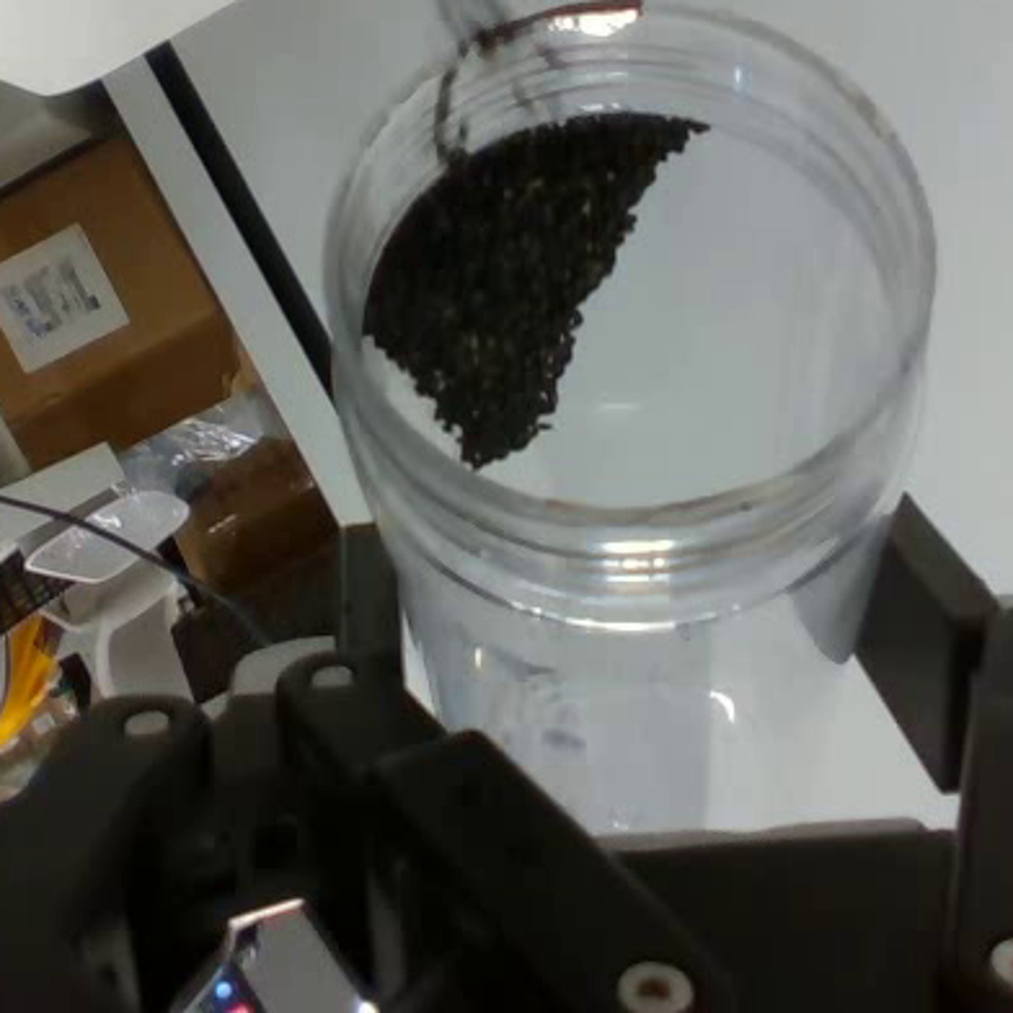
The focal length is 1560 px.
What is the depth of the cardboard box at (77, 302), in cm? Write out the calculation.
Physical size ≈ 23.8 cm
Edge pixels: (15, 188), (149, 433)
Size in the image = sqrt((149 - 15)^2 + (433 - 188)^2) = 279 px
Distance from the camera = focal length * physical size / size in the image = 1560 * 23.8 / 279 = 133.1 cm
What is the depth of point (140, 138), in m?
1.174
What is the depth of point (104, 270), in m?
1.336
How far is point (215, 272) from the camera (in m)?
1.154
